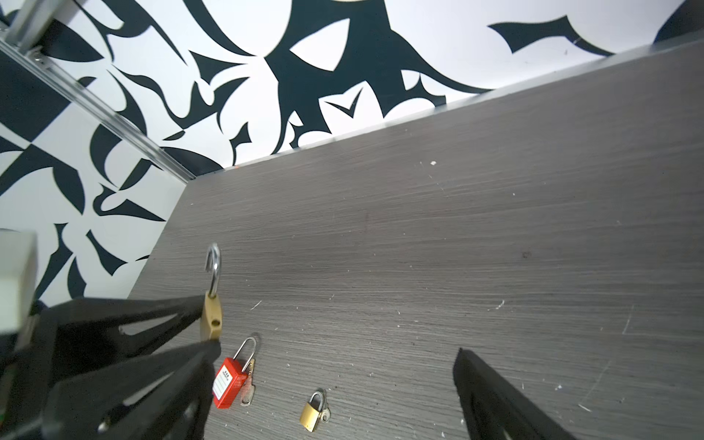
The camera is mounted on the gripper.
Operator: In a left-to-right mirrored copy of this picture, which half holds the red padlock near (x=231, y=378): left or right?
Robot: right
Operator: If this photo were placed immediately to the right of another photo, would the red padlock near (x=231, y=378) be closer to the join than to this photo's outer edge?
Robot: yes
